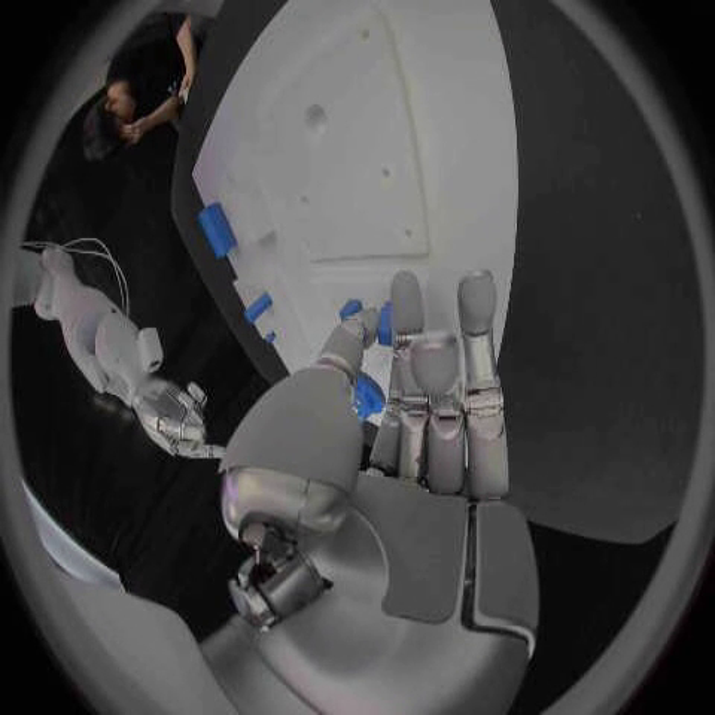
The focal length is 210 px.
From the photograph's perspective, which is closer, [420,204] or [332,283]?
[420,204]

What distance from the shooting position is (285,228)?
0.572ft

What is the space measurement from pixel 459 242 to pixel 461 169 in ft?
0.113

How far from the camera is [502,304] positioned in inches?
4.32

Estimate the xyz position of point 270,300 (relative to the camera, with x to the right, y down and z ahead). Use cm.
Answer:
(-11.9, -6.1, 25.3)

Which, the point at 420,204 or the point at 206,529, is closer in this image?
the point at 420,204

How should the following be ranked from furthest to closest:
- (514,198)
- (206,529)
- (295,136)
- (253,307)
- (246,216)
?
(206,529) → (253,307) → (246,216) → (295,136) → (514,198)

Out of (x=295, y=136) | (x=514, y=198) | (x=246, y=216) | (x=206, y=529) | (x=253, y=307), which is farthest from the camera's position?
(x=206, y=529)

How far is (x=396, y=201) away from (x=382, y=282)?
0.053m

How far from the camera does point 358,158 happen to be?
0.099 meters

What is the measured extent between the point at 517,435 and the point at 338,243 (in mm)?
233

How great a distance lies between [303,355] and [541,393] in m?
0.321

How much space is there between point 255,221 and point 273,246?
36 millimetres

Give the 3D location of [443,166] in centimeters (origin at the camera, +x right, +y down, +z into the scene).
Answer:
(4.3, -8.1, 8.4)

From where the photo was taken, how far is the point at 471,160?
0.074m

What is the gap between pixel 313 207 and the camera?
0.140 m

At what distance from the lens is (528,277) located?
0.095 meters

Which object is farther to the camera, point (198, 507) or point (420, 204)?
point (198, 507)

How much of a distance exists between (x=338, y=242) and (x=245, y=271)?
8.40 inches

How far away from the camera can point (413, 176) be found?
9.0cm

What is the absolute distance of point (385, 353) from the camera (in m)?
0.212

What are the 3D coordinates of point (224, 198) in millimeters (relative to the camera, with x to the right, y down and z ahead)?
(-179, -167, 202)

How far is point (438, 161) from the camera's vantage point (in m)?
0.084
